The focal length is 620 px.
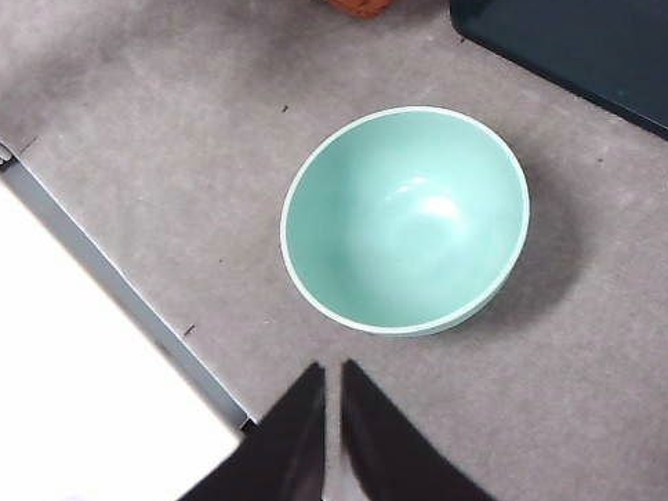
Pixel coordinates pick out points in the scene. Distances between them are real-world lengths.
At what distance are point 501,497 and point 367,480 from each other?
0.743ft

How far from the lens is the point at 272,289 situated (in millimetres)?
364

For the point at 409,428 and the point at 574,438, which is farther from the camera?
the point at 574,438

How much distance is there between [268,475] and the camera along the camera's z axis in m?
0.081

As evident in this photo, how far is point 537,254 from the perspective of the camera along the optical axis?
1.069ft

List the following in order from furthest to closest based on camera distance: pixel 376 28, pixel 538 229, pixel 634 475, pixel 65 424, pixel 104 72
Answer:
1. pixel 104 72
2. pixel 376 28
3. pixel 65 424
4. pixel 538 229
5. pixel 634 475

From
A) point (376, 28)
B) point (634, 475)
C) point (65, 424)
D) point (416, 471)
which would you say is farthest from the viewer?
point (376, 28)

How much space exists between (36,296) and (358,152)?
9.57 inches

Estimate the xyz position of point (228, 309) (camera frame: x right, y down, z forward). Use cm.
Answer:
(-6.2, 3.5, 36.7)

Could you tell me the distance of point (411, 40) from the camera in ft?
1.323

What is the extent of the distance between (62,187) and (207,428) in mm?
215

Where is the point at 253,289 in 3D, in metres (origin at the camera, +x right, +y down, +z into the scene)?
(-0.048, 0.023, 0.367)

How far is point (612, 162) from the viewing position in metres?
0.331

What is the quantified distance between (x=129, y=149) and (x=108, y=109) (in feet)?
0.153

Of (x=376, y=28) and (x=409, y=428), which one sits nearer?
(x=409, y=428)

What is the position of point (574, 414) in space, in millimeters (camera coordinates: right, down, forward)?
(111, 75, 290)

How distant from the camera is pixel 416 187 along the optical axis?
346mm

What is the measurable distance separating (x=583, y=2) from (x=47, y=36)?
0.418 metres

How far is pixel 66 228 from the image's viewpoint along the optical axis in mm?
436

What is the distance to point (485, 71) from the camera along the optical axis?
37.8cm

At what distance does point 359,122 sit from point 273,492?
0.867ft

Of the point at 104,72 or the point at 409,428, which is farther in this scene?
the point at 104,72

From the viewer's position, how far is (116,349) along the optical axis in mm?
382
